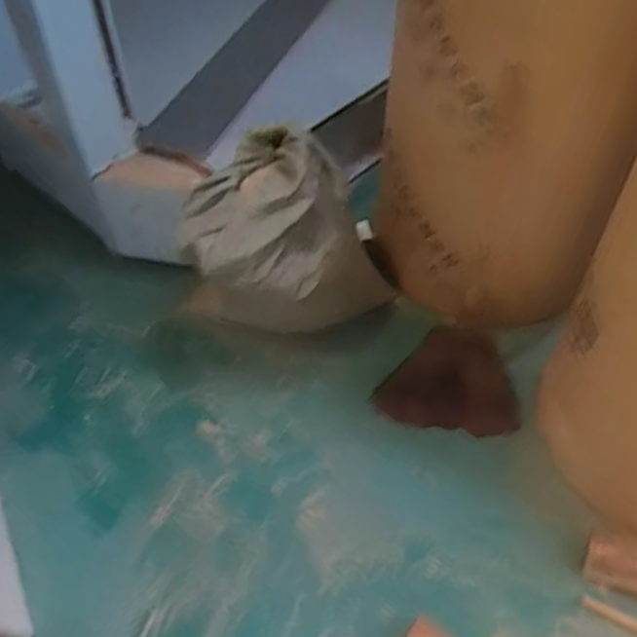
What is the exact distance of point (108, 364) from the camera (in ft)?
5.309

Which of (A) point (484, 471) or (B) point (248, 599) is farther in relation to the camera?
(A) point (484, 471)

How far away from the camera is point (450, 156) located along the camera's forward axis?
4.704ft

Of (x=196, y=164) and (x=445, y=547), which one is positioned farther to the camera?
(x=196, y=164)

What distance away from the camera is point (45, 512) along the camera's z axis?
1.399m

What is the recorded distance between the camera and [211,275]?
56.96 inches

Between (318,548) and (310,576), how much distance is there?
0.064 m

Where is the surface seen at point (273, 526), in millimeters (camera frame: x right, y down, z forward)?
(-100, 458, 1445)

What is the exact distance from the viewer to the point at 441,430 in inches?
63.45

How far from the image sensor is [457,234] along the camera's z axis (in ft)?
5.225

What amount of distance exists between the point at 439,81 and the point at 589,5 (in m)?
0.306

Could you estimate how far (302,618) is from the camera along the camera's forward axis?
132.1cm

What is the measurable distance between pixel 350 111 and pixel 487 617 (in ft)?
4.364

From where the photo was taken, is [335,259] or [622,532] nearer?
[622,532]

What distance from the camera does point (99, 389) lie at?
5.286 feet

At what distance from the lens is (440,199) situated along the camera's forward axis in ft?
5.105

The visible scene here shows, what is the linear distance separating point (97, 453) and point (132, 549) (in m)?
0.232

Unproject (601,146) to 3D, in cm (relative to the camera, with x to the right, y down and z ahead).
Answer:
(56.7, -34.4, 131.2)

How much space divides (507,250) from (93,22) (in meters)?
1.058

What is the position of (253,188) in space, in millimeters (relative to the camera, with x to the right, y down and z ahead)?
(-149, -298, 1503)

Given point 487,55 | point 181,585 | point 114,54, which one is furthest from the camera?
point 114,54

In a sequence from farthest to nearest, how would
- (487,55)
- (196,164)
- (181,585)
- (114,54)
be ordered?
(196,164), (114,54), (181,585), (487,55)

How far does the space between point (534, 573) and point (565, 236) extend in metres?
0.733
